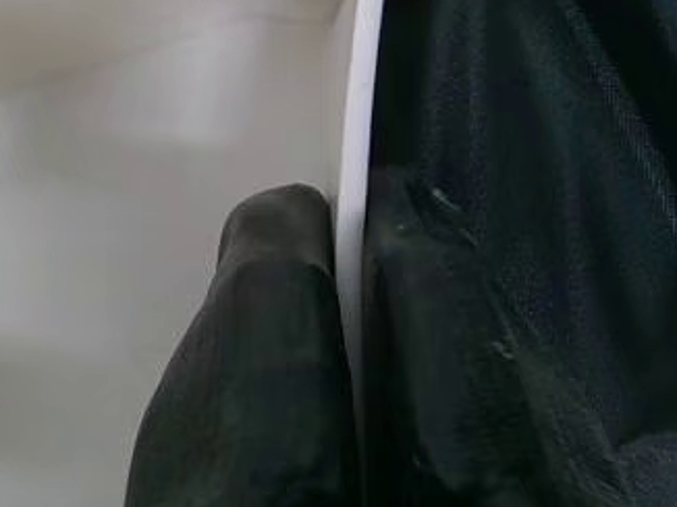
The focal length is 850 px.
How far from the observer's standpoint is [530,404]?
0.200ft

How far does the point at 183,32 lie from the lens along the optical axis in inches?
5.11

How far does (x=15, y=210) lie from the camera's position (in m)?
0.131

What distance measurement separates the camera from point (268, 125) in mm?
130

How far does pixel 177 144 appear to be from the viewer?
131mm

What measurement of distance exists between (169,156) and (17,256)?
0.093 feet

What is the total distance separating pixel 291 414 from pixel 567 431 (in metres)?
0.019

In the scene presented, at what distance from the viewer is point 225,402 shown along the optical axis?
0.062 metres

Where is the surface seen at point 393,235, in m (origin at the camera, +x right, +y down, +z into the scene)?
(0.005, -0.002, 0.076)

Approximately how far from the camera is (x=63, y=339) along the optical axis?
0.417 feet

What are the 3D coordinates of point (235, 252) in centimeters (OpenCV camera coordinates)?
(-0.9, 0.0, 7.6)

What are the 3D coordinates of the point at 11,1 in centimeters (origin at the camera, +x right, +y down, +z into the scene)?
(-4.7, -3.6, 11.5)

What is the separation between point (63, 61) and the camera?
0.131 m

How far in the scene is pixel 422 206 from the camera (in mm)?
81
